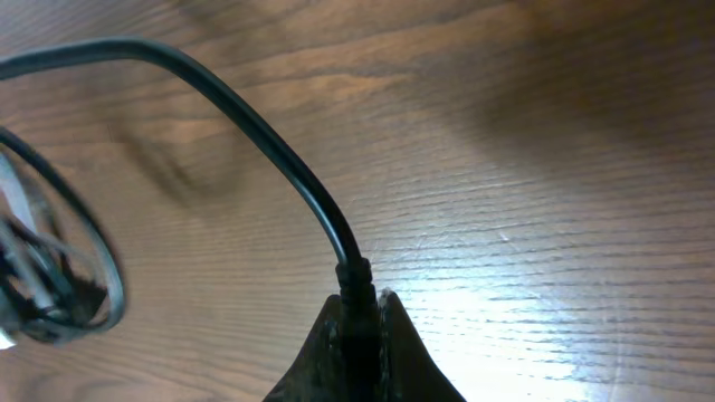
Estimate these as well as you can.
<question>For this image, is the camera closer to the point at (111, 277) or not, when compared with the point at (437, 354)?</question>
<answer>No.</answer>
